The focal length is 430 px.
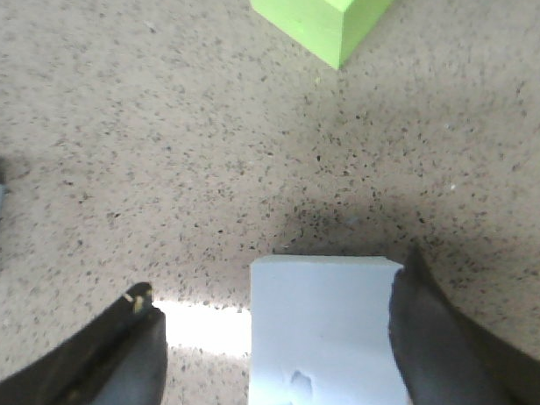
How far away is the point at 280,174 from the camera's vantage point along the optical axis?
0.231 meters

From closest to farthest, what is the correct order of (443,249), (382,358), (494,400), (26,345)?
(494,400) < (382,358) < (443,249) < (26,345)

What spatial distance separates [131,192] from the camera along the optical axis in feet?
0.787

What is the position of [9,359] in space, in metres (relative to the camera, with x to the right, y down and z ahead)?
(-0.144, 0.087, 0.240)

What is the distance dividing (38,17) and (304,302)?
0.230m

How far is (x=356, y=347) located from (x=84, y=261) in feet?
0.514

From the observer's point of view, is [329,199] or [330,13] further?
[329,199]

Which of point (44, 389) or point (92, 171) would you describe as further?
point (92, 171)

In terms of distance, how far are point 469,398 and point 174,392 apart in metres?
0.187

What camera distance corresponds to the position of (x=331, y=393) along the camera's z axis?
6.37 inches

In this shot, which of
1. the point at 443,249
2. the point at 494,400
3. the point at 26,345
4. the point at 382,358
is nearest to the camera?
the point at 494,400

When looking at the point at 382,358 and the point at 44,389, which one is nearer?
the point at 44,389

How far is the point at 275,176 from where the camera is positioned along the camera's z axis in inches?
9.11

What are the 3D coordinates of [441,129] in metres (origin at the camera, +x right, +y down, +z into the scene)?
(0.088, -0.038, 0.224)

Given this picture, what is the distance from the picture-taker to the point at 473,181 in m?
0.220

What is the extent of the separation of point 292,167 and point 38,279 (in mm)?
154

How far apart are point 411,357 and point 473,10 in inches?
7.85

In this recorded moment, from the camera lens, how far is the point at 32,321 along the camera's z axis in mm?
240

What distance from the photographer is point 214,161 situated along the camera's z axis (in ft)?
0.775

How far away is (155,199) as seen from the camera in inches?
9.37

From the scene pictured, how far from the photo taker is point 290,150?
0.761 ft

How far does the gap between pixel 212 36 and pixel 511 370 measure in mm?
221

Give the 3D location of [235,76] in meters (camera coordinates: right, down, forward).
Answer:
(-0.019, -0.070, 0.239)
